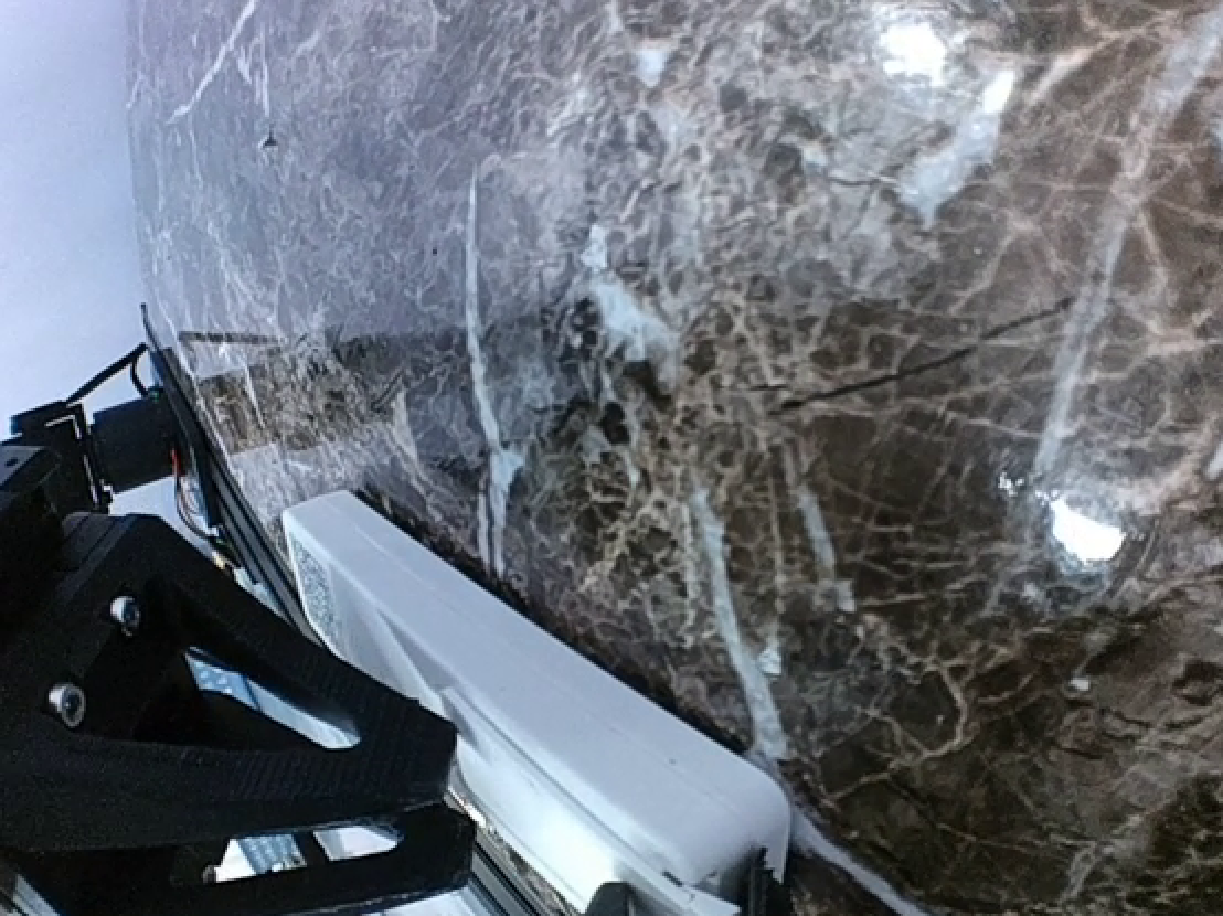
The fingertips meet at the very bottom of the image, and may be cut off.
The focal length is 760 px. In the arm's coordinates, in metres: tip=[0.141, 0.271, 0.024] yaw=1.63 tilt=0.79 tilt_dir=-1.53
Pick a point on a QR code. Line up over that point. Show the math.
QR code: at (312, 574)
Going straight down, the gripper lands at: (767, 846)
Error right in the image ≈ -0.126 m
Error up in the image ≈ 0.005 m
Image right, in the arm's axes = (cos(yaw), sin(yaw)) = (cos(1.63), sin(1.63)) = (-0.059, 0.998)
Image up, in the arm's axes = (-sin(yaw), cos(yaw)) = (-0.998, -0.059)
Move = error right * image right + error up * image up = -0.126 * (-0.059, 0.998) + 0.005 * (-0.998, -0.059) = (0.002, -0.126) m
Goal = tip + move = (0.141, 0.271) + (0.002, -0.126) = (0.143, 0.145) m
Length of the move = sqrt(0.002^2 + (-0.126)^2) = 0.126 m
Lined up to begin with (within 0.02 m)? 0.126 >= 0.02, so no
